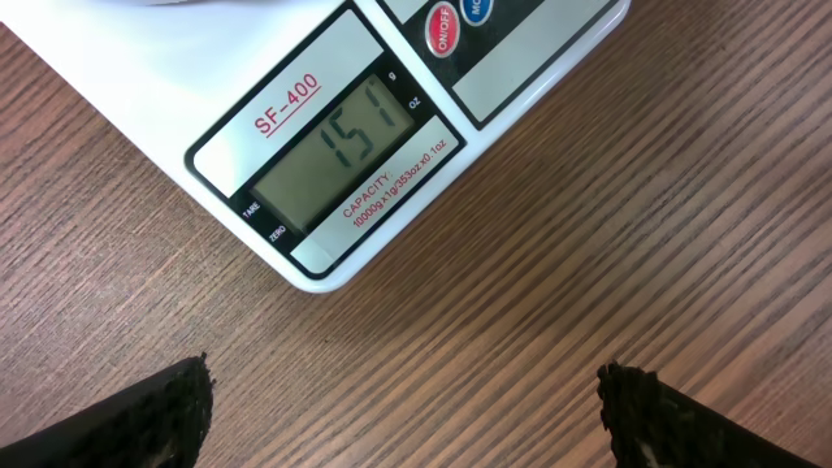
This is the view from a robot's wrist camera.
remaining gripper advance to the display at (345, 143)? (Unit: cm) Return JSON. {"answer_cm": 5.8}
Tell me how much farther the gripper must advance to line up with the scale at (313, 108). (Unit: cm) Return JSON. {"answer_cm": 5.8}
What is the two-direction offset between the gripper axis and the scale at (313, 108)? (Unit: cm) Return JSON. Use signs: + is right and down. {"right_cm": -3.0, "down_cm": -5.1}
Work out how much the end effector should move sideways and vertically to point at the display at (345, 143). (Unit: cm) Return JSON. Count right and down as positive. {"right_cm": -2.2, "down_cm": -4.0}
